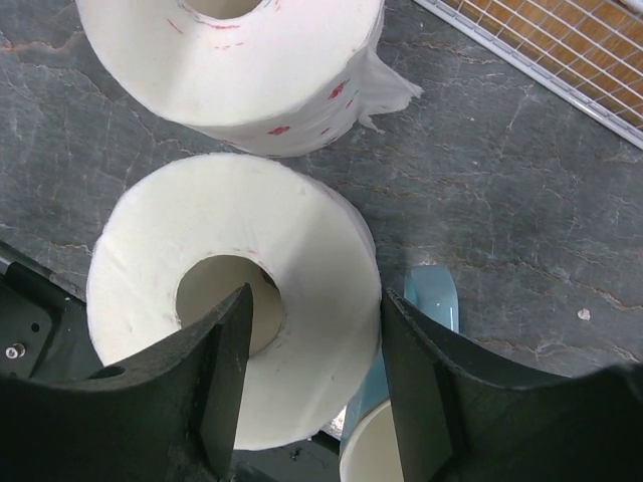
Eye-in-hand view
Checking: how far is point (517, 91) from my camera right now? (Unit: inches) 9.0 in.
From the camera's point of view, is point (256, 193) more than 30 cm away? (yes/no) No.
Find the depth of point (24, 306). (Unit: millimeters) 262 mm.
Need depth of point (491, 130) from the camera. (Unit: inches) 9.1 in.
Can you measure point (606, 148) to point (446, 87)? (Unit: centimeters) 9.9 cm.
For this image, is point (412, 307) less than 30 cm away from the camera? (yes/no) Yes.
